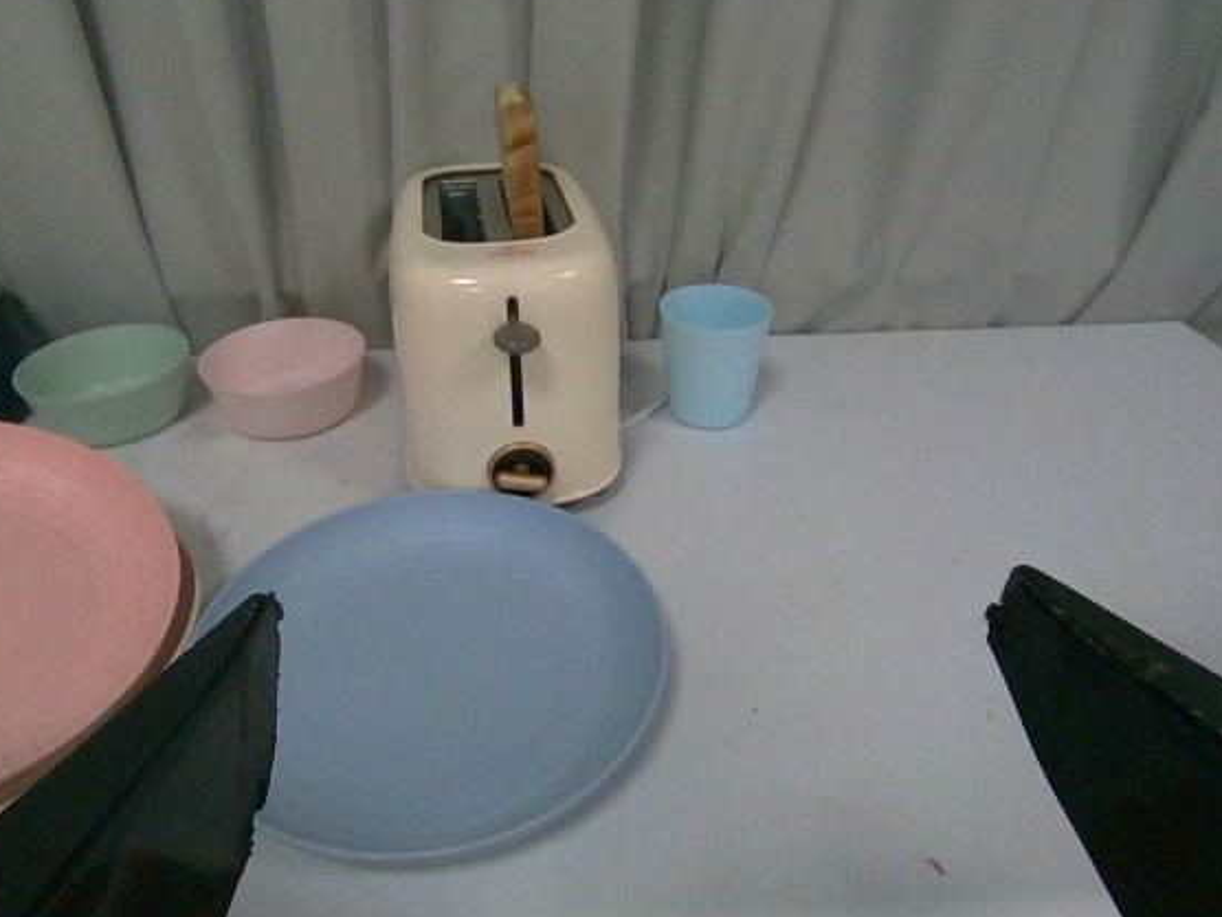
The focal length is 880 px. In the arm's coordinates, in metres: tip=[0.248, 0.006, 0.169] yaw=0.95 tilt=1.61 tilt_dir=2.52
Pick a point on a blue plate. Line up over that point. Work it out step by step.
Blue plate: at (445, 667)
Going straight down, the gripper lands: below the image
Offset right in the image ≈ -0.058 m
Offset up in the image ≈ 0.243 m
Image right, in the arm's axes = (cos(yaw), sin(yaw)) = (cos(0.95), sin(0.95)) = (0.582, 0.813)
Image up, in the arm's axes = (-sin(yaw), cos(yaw)) = (-0.813, 0.582)
Move = offset right × image right + offset up × image up = -0.058 × (0.582, 0.813) + 0.243 × (-0.813, 0.582) = (-0.231, 0.094) m
Goal = tip + move = (0.248, 0.006) + (-0.231, 0.094) = (0.017, 0.100) m
Distance to move = √((-0.231)² + 0.094²) = 0.249 m
Lined up before moving (within 0.02 m)? 0.249 ≥ 0.02, so no
